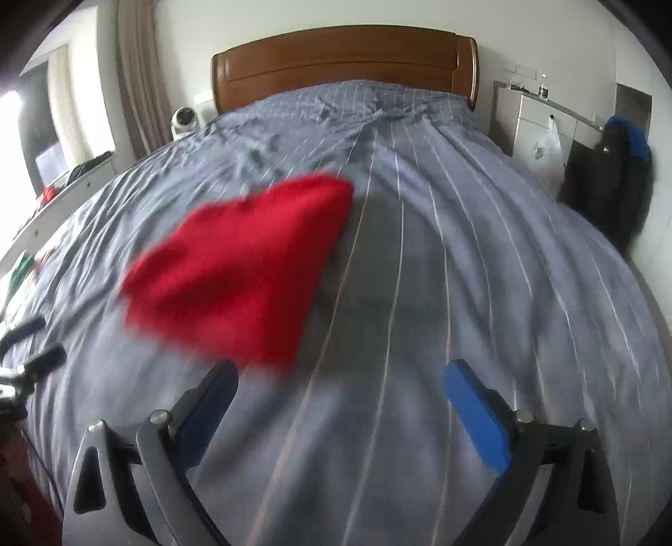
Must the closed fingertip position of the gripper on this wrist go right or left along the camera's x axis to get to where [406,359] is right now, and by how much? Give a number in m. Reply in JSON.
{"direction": "right", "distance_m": 0.046}

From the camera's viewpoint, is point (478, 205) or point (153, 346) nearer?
point (153, 346)

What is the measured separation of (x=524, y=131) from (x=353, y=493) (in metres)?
1.555

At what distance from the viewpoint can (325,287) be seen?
220mm

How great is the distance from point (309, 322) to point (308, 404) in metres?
0.066

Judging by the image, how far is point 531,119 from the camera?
83.7 cm

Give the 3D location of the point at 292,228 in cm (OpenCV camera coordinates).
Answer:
(-4.3, -5.4, 22.3)

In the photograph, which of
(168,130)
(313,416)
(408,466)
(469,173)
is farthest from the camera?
(168,130)

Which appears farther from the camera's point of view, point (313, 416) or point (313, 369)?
point (313, 369)

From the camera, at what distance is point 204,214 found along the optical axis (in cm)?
26.6

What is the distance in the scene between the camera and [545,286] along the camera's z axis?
0.658 ft

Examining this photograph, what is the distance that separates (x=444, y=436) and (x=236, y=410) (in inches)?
5.19

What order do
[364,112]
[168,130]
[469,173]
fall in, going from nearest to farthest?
[469,173], [364,112], [168,130]

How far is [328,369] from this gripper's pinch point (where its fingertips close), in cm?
4.4

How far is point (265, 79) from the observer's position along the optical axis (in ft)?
3.924

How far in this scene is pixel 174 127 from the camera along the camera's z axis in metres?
1.409

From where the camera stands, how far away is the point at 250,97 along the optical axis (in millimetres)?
1296

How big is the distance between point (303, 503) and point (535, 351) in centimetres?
20.2

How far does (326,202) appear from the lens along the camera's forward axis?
26.1 centimetres

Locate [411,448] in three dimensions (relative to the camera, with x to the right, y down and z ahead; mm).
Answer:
(42, 94, 127)

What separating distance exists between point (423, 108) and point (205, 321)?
1.236 m

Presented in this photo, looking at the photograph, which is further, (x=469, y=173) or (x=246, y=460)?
(x=469, y=173)

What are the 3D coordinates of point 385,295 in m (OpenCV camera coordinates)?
(0.037, 0.005, 0.214)

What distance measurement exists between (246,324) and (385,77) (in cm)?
158.3

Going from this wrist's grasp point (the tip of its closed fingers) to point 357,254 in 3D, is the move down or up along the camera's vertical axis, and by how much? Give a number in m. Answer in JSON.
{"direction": "up", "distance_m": 0.070}

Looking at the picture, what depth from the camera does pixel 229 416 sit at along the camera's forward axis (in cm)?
14.0

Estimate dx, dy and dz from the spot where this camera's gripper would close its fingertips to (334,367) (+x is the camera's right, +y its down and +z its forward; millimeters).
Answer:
(-5, 17, 41)
